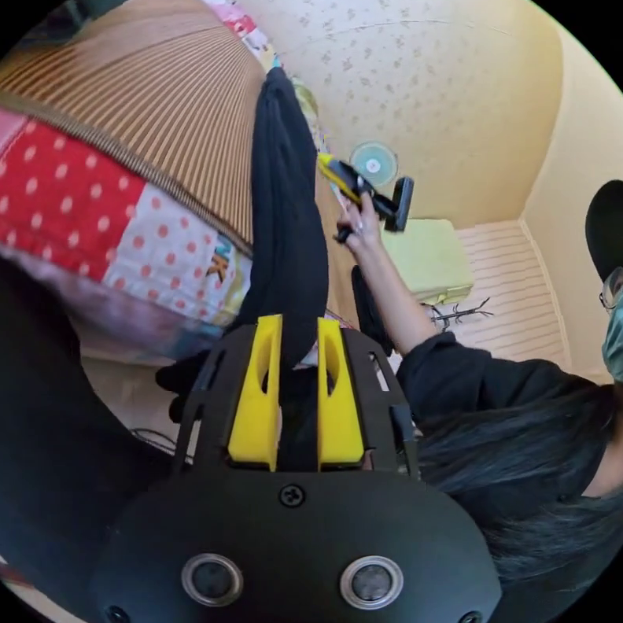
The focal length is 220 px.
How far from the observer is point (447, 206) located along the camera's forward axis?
271.8 centimetres

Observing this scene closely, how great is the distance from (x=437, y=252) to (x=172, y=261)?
3.283m

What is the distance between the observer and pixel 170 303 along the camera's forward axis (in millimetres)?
283

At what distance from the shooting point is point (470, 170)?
6.967 ft

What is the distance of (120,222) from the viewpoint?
0.585ft

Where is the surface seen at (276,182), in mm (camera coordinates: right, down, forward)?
(-77, -294, 454)

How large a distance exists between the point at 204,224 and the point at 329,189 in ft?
4.099

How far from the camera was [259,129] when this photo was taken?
486mm

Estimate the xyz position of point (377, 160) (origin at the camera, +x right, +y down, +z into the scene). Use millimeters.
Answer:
(655, -1482, 1842)

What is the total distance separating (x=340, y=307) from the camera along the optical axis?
0.902 meters

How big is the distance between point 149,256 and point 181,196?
9.3 cm

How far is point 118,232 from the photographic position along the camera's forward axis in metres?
0.180

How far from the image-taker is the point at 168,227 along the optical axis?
0.239 m

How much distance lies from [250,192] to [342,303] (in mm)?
619

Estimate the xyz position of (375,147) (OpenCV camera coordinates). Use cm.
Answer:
(62.3, -157.8, 176.3)

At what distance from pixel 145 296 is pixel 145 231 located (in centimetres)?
8.9

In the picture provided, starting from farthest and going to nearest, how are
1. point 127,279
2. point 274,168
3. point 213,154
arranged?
point 274,168 > point 213,154 > point 127,279

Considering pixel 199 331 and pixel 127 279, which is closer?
pixel 127 279

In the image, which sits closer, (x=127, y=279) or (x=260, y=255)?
(x=127, y=279)

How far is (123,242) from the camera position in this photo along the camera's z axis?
19.2 centimetres

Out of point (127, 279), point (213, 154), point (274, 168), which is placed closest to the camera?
point (127, 279)

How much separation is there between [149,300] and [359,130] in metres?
2.466
